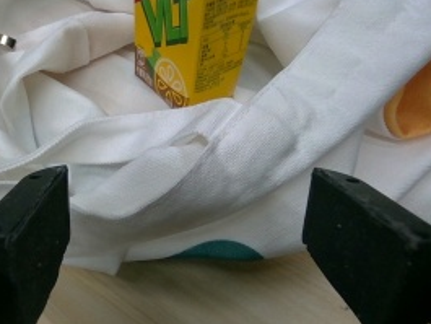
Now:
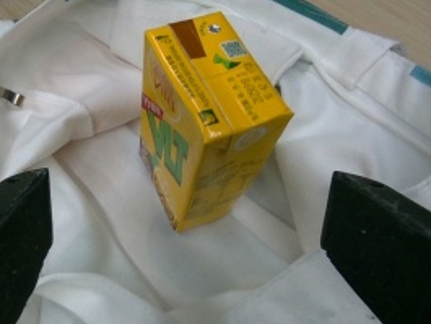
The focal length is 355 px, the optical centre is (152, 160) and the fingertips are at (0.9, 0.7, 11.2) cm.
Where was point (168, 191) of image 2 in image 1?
[173, 72]
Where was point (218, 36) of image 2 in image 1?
out of view
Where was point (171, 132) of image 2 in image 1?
out of view
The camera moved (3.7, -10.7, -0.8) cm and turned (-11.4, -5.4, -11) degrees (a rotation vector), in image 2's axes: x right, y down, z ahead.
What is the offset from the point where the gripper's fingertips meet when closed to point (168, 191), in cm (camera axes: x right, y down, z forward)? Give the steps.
Same point in image 1: (173, 72)
Lens distortion: small
Without the rotation = (173, 72) rotated by (11.4, 5.4, 11) degrees = (235, 0)
Shift in y = 0 - 191 = -191 px
Pixels from centre = 0 - 160 = -160 px
Depth = (focal length * move down - pixels from centre * move ahead) / shift = (355 * (-10.7) - (-160) * (-0.8)) / (-191) = (-3798.5 - 128) / (-191) = -3926.5 / (-191) = 20.6 cm
Right of the camera = (x - centre x) * depth / focal length = (168 - 152) * 20.6 / 355 = 0.9 cm
Down from the camera = (y - centre y) * depth / focal length = (191 - 160) * 20.6 / 355 = 1.8 cm
From the fingertips = (right, down, depth) - fingertips = (0.9, 1.8, 20.6) - (0.9, 0.7, 11.2) = (0.0, 1.1, 9.4) cm
If I closed now, would that point be between the fingertips? no
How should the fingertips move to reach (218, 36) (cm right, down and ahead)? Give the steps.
Same point in image 1: out of view, so can't triangulate
Estimated depth ~ 15.6 cm
Right of the camera = (x - centre x) * depth / focal length = (218 - 152) * 15.6 / 355 = 2.9 cm
Down from the camera = (y - centre y) * depth / focal length = (36 - 160) * 15.6 / 355 = -5.4 cm
From the fingertips = (right, down, depth) - fingertips = (2.9, -5.4, 15.6) - (0.9, 0.7, 11.2) = (2.0, -6.1, 4.4) cm
If I closed now, would that point be between the fingertips? no
